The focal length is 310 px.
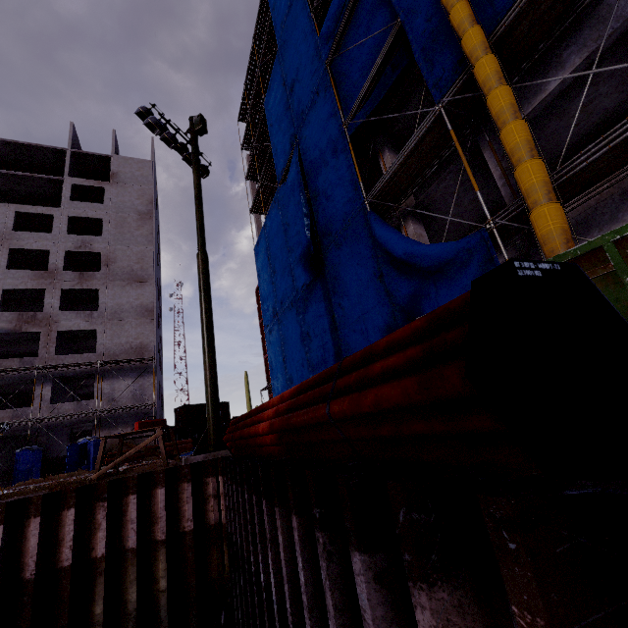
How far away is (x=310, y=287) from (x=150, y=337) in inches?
790

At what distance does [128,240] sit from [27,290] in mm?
9524

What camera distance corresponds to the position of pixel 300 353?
1866 cm

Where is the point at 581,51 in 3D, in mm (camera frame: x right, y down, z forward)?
(6217, -6103, 7301)

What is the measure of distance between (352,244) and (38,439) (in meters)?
28.0

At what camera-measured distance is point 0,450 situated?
2870cm

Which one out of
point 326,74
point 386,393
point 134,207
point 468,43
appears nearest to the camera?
point 386,393

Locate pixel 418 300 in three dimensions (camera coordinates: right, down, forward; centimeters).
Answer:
(311, -39, 936)

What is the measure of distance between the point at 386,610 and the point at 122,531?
6641 millimetres

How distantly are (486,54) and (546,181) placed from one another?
3.51m

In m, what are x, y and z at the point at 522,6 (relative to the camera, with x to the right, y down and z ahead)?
(4.58, -6.76, 6.90)

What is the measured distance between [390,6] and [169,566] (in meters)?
17.7

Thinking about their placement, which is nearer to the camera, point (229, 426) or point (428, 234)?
point (229, 426)

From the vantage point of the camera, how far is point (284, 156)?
20.4m

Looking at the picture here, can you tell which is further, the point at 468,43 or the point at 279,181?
the point at 279,181

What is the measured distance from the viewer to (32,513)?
18.3 ft

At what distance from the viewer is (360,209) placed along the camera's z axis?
1243 centimetres

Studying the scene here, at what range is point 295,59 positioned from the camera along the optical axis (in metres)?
18.1

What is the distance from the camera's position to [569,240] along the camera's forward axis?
15.9 ft

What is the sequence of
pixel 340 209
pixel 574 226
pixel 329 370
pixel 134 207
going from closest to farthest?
1. pixel 329 370
2. pixel 574 226
3. pixel 340 209
4. pixel 134 207

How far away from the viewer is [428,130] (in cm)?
956

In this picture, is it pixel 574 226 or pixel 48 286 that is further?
pixel 48 286

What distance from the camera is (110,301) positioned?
2945 cm
